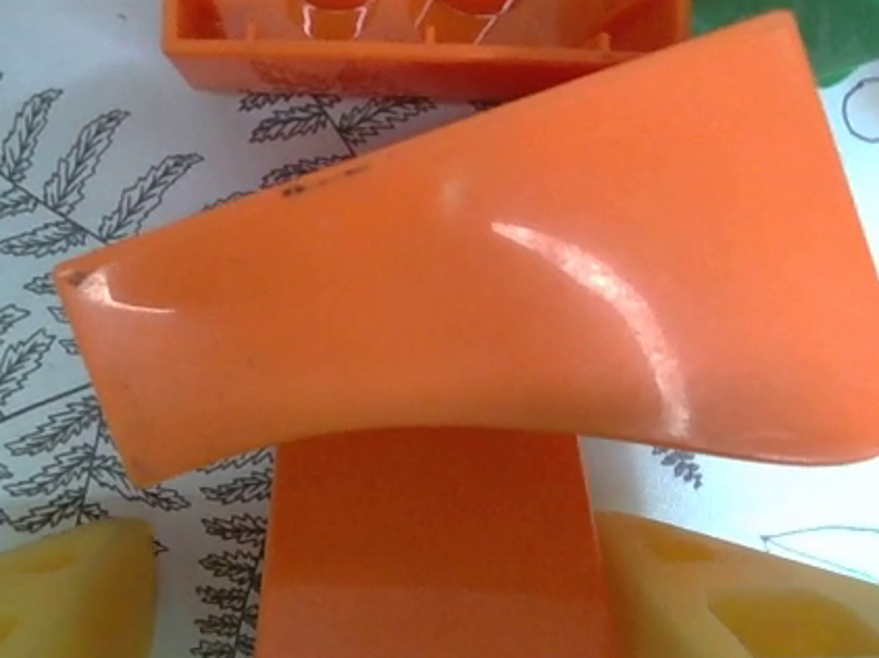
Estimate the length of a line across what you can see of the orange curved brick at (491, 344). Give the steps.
Actual size ≈ 5.8 cm
Opposite edges: (129, 465), (858, 222)
Size in pixels = √((858 - 129)² + (465 - 222)²) = 768 px
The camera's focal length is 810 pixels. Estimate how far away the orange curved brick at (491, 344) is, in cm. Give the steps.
Distance from the camera = focal length · actual size / size in pixels = 810 · 5.8 / 768 = 6.1 cm
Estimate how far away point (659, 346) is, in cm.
5.9
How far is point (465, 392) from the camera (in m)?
0.060
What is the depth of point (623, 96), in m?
0.059
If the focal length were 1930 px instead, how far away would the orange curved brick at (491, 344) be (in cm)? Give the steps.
Distance from the camera = focal length · actual size / size in pixels = 1930 · 5.8 / 768 = 14.6 cm
